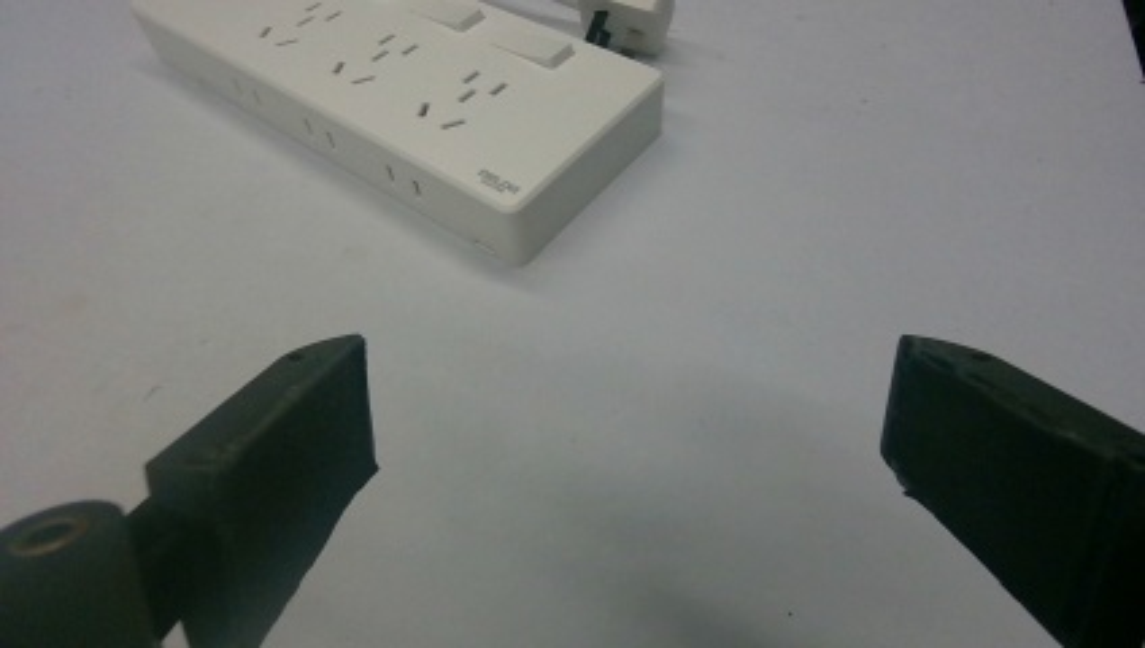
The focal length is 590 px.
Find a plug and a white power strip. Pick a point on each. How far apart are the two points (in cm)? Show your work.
Plug: at (638, 33), depth ≈ 23.9 cm
White power strip: at (487, 114), depth ≈ 19.6 cm
Offset across the image ≈ 7.4 cm
Depth offset = 23.9 - 19.6 = 4.3 cm
Total distance = sqrt(offset across the image^2 + depth offset^2) = sqrt(7.4^2 + 4.3^2) = 8.6 cm
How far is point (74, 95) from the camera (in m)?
0.251
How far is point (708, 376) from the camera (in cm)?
16.6
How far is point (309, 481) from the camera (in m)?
0.075
